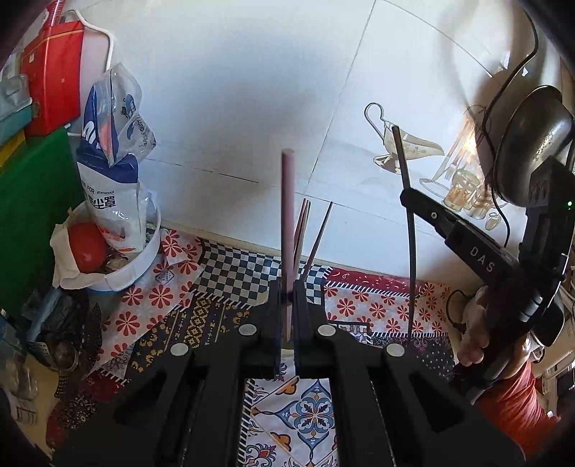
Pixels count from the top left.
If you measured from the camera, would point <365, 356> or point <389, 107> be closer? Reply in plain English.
Of point <365, 356> and point <389, 107>, the camera is closer to point <365, 356>.

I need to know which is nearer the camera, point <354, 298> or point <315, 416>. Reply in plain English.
Comparing point <354, 298> and point <315, 416>, the smaller distance from the camera belongs to point <315, 416>.

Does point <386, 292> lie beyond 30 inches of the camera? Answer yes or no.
No.

